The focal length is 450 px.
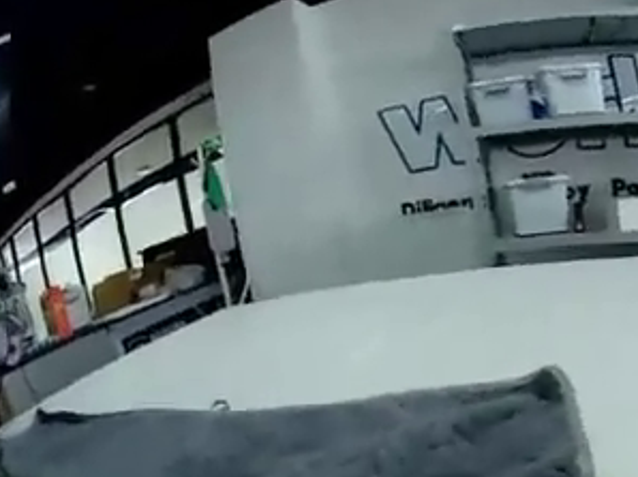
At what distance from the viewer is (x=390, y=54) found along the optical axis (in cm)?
264.7

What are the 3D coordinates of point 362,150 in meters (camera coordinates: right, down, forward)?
(0.247, -0.546, 2.748)

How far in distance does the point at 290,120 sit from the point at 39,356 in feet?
6.606

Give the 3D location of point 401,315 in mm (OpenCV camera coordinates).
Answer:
(132, 123, 706)

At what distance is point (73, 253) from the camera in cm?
503.3

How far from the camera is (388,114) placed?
105.02 inches

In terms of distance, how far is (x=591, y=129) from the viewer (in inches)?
84.55

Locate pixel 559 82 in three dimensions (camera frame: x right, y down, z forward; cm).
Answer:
(102.5, -79.6, 179.6)

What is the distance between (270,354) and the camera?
66.2 centimetres

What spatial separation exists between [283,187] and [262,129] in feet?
1.458

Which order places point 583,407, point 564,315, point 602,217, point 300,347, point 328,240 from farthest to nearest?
point 328,240, point 602,217, point 300,347, point 564,315, point 583,407

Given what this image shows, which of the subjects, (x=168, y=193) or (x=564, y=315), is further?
(x=168, y=193)

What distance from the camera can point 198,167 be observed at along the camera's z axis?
158.15 inches

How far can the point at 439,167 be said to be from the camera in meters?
2.550

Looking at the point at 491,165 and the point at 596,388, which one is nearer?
the point at 596,388

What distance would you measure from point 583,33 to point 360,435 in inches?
101.37

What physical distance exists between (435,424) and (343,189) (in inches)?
100.70

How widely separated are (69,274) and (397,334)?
557.1cm

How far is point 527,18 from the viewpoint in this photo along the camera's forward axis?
6.478ft

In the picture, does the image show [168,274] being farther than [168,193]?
No

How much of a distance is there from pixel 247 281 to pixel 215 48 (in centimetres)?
178.5

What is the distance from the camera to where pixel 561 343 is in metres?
0.411

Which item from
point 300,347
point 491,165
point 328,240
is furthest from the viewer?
point 328,240
